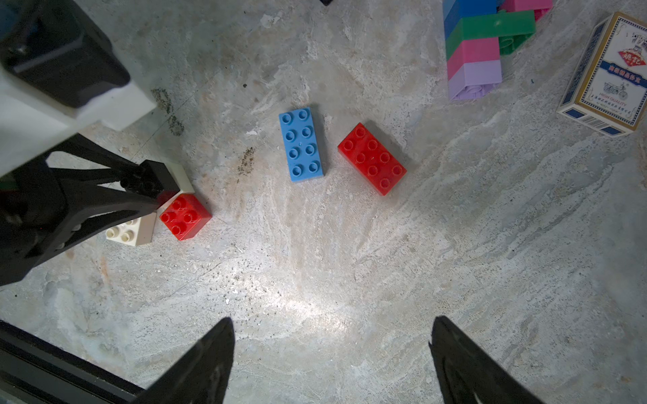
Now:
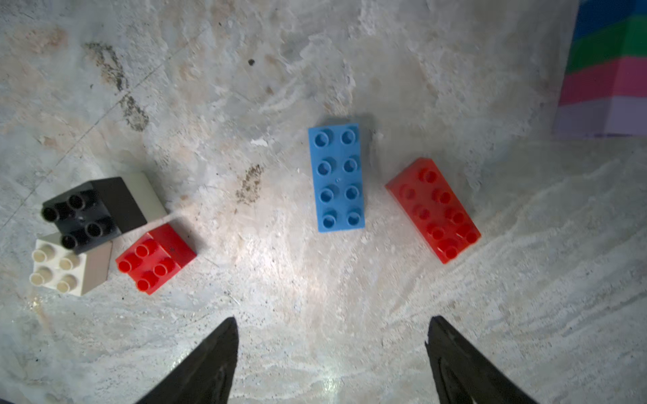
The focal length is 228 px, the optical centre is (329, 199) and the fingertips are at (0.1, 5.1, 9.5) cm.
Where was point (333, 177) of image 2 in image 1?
[296, 142]
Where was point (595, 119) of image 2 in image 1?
[461, 80]
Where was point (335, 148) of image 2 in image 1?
[295, 122]
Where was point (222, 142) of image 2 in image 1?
[228, 135]
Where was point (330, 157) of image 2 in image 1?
[293, 129]
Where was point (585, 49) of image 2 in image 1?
[450, 43]
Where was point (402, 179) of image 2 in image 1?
[345, 139]
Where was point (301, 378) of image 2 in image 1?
[292, 316]
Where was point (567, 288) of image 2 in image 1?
[498, 214]
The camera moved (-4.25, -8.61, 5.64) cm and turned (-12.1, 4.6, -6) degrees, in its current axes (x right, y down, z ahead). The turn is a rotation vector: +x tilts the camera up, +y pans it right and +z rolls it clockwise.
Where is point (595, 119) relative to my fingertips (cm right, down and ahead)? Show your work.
In image 1: (461, 80)
Lens distortion: small
With the camera's turn undone = (461, 80) rotated by (12.1, -4.6, 6) degrees = (469, 34)
Shift in x = 469 - 595 = -126 px
Pixels from centre = 469 - 329 = 140 px
Depth = (focal length · move right - pixels from centre · move ahead) / shift = (228 · (-4.25) - 140 · 5.64) / (-126) = (-969 - 789.6) / (-126) = -1758.6 / (-126) = 14.0 cm
Right of the camera ≈ 16.5 cm
Down from the camera ≈ -4.6 cm
From the fingertips = (right, down, depth) - fingertips = (16.5, -4.6, 14.0) - (0.1, 5.1, 9.5) = (16.4, -9.7, 4.5) cm
If I closed now, would that point be between the fingertips? no
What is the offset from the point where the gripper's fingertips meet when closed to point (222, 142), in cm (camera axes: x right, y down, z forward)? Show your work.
In image 1: (228, 135)
Lens distortion: small
With the camera's turn undone = (228, 135) rotated by (12.1, -4.6, 6) degrees = (205, 62)
Shift in y = 62 - 142 = -80 px
Pixels from centre = 62 - 199 = -137 px
Depth = (focal length · move down - pixels from centre · move ahead) / shift = (228 · (-8.61) - (-137) · 5.64) / (-80) = (-1963.08 - (-772.68)) / (-80) = -1190.4 / (-80) = 14.9 cm
Right of the camera ≈ -7.0 cm
Down from the camera ≈ -3.5 cm
From the fingertips = (right, down, depth) - fingertips = (-7.0, -3.5, 14.9) - (0.1, 5.1, 9.5) = (-7.1, -8.6, 5.4) cm
If I closed now, would that point be between the fingertips? no
